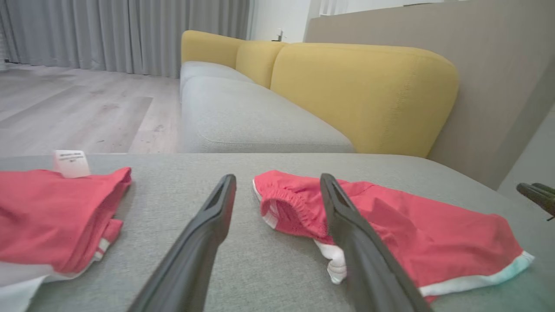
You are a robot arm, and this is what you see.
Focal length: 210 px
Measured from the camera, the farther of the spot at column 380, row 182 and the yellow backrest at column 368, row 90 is the yellow backrest at column 368, row 90.
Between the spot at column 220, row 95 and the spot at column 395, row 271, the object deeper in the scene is the spot at column 220, row 95.
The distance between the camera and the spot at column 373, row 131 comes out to 75.2 centimetres.
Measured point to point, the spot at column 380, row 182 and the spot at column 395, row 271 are 36.1 centimetres apart.
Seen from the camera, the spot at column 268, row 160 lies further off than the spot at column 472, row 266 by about 18.0 centimetres.
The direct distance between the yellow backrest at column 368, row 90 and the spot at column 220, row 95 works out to 58.8 centimetres.
